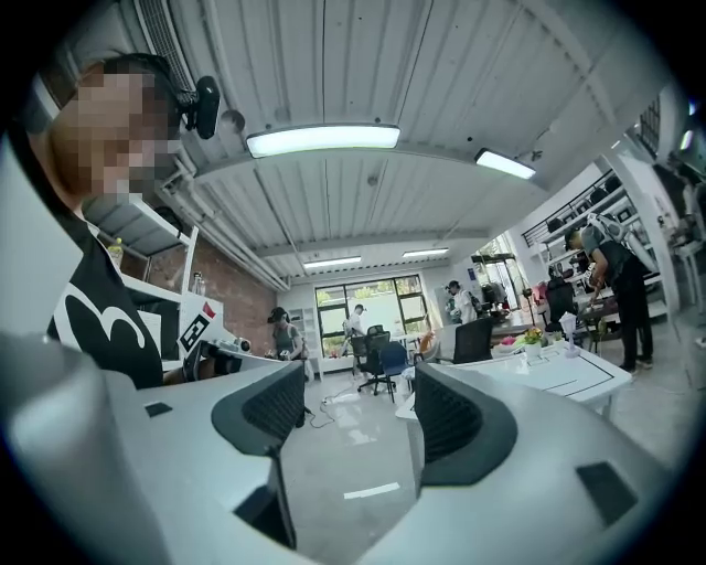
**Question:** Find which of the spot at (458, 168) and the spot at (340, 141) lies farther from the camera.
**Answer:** The spot at (458, 168).

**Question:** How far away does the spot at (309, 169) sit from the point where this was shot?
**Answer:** 1.65 m.

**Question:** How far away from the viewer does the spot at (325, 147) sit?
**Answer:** 1.11 m.

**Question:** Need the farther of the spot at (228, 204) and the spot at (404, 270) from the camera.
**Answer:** The spot at (404, 270).

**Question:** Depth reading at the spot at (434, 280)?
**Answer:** 4.94 m.

